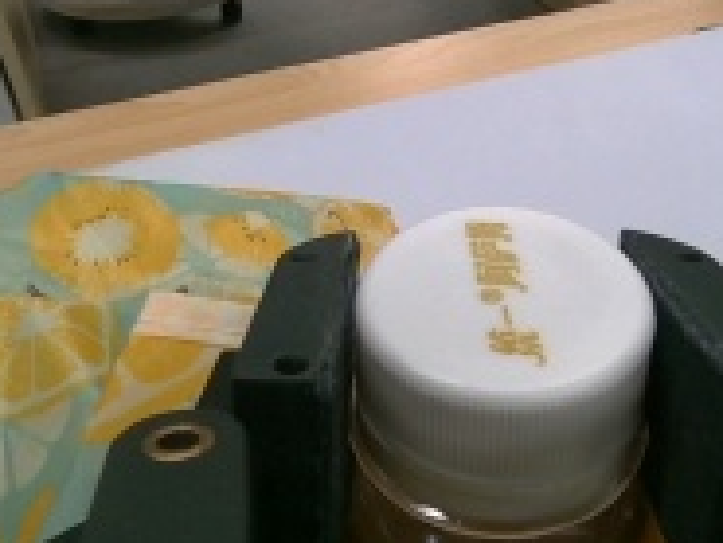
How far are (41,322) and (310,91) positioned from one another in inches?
11.30

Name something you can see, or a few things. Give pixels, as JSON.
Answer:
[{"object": "white screw cap", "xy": [506, 322]}]

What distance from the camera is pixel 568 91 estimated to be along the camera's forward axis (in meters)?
0.442

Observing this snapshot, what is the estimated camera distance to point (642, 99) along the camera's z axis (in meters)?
0.433

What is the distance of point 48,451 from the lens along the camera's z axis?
212mm

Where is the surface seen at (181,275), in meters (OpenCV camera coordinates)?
(-0.058, 0.001, 0.278)

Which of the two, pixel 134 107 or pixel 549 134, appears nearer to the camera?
pixel 549 134

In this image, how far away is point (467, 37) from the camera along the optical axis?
0.535 m

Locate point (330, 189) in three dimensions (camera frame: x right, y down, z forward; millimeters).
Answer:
(-14, -37, 385)

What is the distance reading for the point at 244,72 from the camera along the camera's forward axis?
5.685ft

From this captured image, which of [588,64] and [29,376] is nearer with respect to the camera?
[29,376]

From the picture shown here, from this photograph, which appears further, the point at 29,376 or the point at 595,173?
the point at 595,173

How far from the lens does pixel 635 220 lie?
35.6 cm

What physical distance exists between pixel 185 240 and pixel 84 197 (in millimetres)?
36

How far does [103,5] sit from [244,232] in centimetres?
167.4

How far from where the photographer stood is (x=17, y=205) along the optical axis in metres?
0.270

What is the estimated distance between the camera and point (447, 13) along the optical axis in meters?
1.908

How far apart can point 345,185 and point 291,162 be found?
0.034 meters
